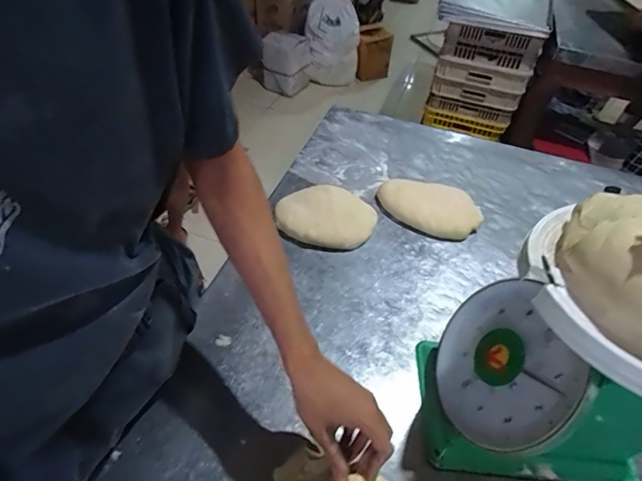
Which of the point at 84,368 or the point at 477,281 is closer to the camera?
the point at 84,368

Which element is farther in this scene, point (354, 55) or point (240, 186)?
point (354, 55)

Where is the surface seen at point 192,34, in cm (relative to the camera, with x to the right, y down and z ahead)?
(-9.5, -15.3, 29.5)

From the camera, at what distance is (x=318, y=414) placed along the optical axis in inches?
16.16

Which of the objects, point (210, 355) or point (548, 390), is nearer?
point (548, 390)

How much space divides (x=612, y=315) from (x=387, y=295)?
14.25 inches

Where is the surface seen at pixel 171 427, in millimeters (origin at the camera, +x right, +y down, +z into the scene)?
(-191, 239, 512)

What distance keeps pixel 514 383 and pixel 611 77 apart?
1461mm

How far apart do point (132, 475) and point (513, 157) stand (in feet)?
3.107

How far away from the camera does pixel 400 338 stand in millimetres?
618

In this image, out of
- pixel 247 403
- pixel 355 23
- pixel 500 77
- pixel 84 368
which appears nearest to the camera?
pixel 84 368

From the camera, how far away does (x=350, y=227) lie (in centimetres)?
73.4

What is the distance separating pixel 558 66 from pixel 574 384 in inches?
60.65

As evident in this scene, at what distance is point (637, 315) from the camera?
31.7 cm

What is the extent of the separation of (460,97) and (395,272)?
1382mm

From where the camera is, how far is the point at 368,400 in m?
0.419

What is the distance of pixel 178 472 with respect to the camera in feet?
1.562

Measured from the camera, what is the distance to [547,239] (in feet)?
1.345

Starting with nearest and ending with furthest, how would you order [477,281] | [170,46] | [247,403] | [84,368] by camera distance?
[170,46] → [84,368] → [247,403] → [477,281]

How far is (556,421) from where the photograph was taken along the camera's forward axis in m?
0.396

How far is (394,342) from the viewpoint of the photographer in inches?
24.17

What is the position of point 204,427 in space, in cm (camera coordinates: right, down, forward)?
(-15.0, 23.9, 51.2)

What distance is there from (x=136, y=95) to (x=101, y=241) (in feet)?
0.424
